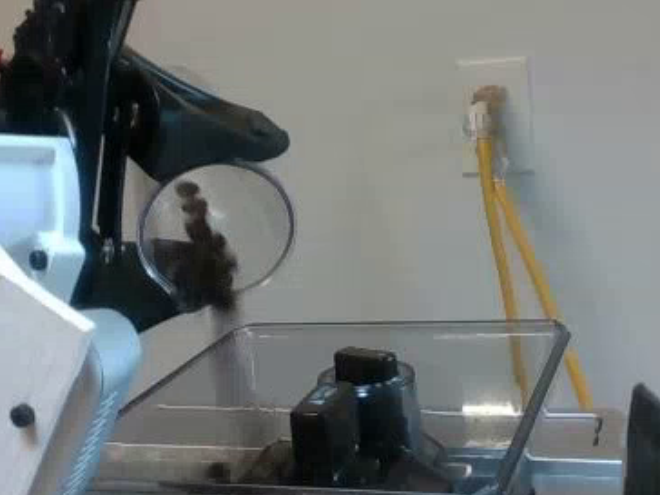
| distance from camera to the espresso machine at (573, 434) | 43.6 cm |
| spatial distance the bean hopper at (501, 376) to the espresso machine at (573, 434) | 5.5 cm |
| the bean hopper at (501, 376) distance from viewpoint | 40.2 cm |
